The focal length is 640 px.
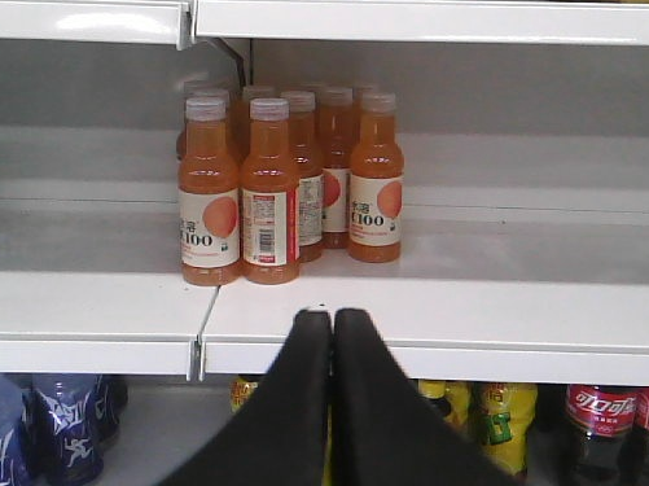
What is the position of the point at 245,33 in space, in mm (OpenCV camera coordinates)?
(-60, -160, 480)

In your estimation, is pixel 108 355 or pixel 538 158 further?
pixel 538 158

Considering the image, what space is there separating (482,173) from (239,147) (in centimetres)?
37.3

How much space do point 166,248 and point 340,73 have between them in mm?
321

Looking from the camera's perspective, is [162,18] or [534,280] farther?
[534,280]

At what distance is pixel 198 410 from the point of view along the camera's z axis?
0.980 meters

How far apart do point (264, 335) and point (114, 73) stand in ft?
1.486

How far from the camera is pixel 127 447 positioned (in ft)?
2.964

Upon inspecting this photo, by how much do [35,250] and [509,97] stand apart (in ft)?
2.068

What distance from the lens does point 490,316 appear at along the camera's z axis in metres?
0.643

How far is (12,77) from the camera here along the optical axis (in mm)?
847

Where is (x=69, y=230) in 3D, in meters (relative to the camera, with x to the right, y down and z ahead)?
(-0.329, -0.017, 0.835)

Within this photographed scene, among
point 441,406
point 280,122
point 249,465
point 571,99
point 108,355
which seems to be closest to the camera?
point 249,465

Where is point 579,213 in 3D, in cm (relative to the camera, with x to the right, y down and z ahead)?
(35.8, -4.2, 90.0)

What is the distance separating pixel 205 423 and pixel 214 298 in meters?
0.356

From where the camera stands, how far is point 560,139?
2.850ft

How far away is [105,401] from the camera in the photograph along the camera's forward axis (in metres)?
0.865

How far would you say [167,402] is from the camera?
0.992 meters

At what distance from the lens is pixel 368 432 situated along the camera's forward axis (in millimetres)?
79

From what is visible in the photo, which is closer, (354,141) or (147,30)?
(147,30)

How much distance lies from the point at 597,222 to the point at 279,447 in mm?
915

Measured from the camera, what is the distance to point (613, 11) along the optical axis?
0.467 meters

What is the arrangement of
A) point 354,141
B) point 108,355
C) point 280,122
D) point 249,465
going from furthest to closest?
1. point 354,141
2. point 280,122
3. point 108,355
4. point 249,465
